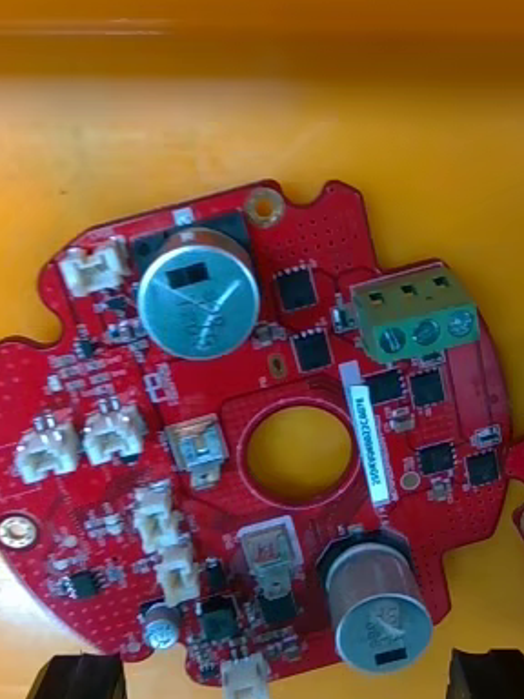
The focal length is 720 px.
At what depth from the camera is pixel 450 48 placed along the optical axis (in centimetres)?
10.4

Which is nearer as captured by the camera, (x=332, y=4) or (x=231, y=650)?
(x=332, y=4)

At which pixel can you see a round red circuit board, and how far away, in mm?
(162,448), 119 mm

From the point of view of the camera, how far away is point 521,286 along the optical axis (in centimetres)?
11.5

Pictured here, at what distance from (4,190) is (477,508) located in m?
0.099

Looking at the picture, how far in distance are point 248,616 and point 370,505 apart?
0.031 metres

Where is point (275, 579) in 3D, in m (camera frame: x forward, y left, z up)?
(0.126, -0.002, -0.040)

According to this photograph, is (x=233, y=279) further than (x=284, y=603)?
No

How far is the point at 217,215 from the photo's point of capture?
0.361 ft

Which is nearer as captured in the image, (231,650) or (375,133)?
(375,133)

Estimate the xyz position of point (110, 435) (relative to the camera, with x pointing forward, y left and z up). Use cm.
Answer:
(11.3, 2.4, -1.3)

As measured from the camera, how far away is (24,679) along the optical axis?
0.524ft

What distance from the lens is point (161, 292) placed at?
0.097m

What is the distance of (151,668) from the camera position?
15.4cm

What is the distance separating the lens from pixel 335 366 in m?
0.118

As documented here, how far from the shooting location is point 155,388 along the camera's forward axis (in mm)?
116

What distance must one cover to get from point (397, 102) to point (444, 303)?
0.031 m

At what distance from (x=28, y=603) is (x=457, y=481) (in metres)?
0.092
